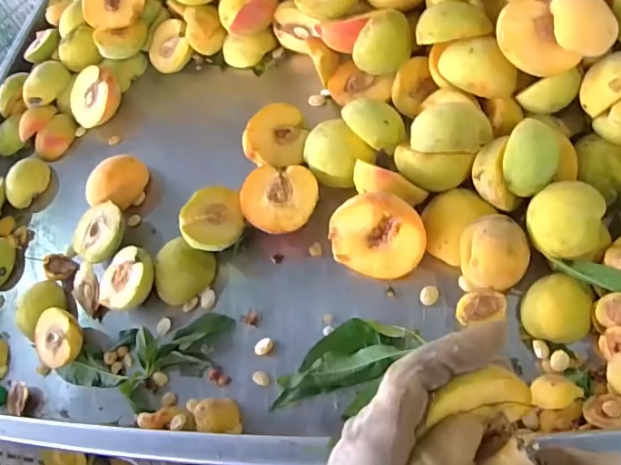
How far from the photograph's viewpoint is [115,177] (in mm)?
532

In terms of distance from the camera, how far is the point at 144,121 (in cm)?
62.5

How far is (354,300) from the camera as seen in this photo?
0.441 metres

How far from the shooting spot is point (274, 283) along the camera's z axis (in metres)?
0.469

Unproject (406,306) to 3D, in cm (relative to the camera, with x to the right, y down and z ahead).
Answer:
(7.4, 5.7, 42.4)

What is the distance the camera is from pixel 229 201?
0.479 m

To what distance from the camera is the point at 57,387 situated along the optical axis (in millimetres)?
487

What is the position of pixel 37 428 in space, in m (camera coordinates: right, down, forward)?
(-0.250, 0.160, 0.431)

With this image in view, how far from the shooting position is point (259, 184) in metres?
0.474

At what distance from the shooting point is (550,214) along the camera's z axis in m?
0.366

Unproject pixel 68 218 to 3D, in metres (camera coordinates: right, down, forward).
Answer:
(-0.273, -0.023, 0.585)

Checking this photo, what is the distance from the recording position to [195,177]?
1.826 feet
